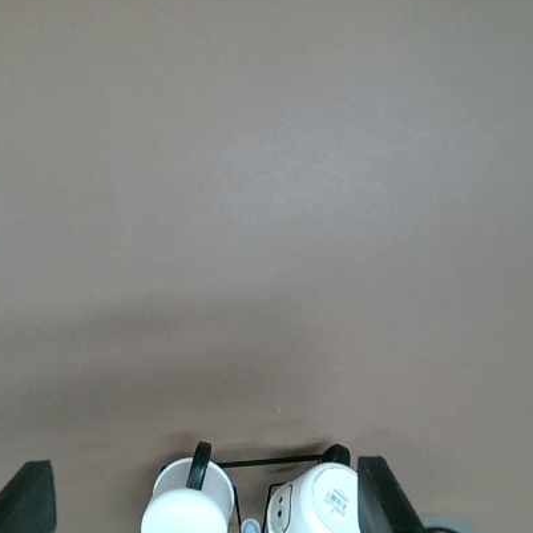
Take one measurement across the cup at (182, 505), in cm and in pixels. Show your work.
Real size ≈ 7.9 cm
Endpoints: (152, 495), (227, 520)
Size in the image = √((227 - 152)² + (520 - 495)²) = 79 px
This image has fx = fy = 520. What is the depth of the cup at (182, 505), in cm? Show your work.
Distance from the camera = focal length · real size / size in the image = 520 · 7.9 / 79 = 52.0 cm
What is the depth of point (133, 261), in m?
0.628
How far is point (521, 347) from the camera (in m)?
0.630
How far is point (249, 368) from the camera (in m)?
0.640
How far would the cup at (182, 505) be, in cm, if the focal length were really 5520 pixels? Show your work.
Distance from the camera = focal length · real size / size in the image = 5520 · 7.9 / 79 = 552.0 cm
